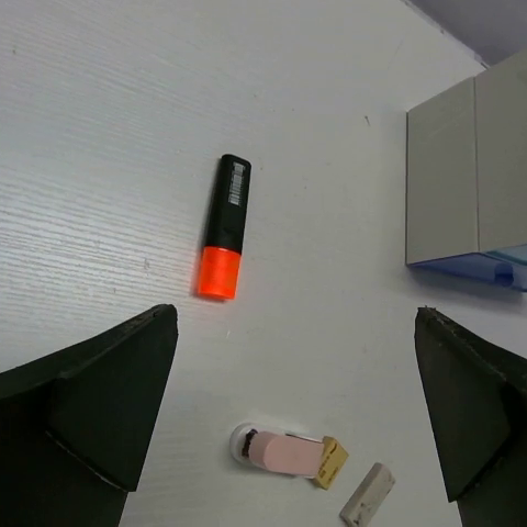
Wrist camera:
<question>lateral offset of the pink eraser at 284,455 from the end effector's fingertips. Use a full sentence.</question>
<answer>Laterally, the pink eraser at 284,455 lies away from the gripper tips by 1.0 centimeters left.</answer>
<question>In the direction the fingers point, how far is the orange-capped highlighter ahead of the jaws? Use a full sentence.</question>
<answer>Along the gripper's pointing direction, the orange-capped highlighter lies ahead of the fingertips by 11.0 centimeters.</answer>
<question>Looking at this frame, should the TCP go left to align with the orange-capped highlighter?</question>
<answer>Yes.</answer>
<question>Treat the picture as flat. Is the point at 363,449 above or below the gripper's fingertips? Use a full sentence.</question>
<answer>The point at 363,449 appears below the gripper's fingertips in the picture.</answer>
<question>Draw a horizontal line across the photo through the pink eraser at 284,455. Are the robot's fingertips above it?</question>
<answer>Yes.</answer>
